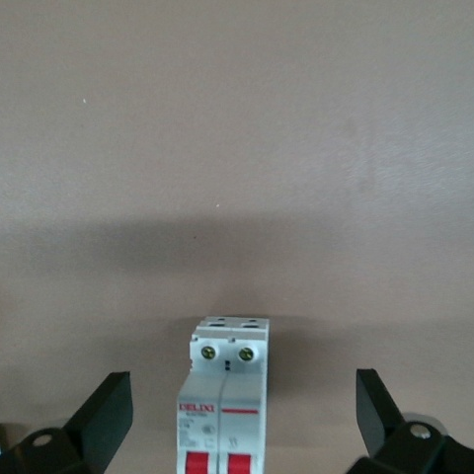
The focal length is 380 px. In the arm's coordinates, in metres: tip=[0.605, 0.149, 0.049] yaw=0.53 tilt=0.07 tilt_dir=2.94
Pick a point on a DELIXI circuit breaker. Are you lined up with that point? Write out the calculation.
DELIXI circuit breaker: at (221, 404)
Spot straight below the gripper: (246, 365)
Error right in the image ≈ -0.009 m
Error up in the image ≈ -0.009 m
Image right, in the arm's axes = (cos(yaw), sin(yaw)) = (cos(0.53), sin(0.53)) = (0.863, 0.506)
Image up, in the arm's axes = (-sin(yaw), cos(yaw)) = (-0.506, 0.863)
Move = error right * image right + error up * image up = -0.009 * (0.863, 0.506) + (-0.009) * (-0.506, 0.863) = (-0.003, -0.012) m
New position = tip + move = (0.605, 0.149) + (-0.003, -0.012) = (0.602, 0.137) m
Distance to move = sqrt((-0.003)^2 + (-0.012)^2) = 0.012 m
Lined up (within 0.02 m)? 0.012 < 0.02, so yes
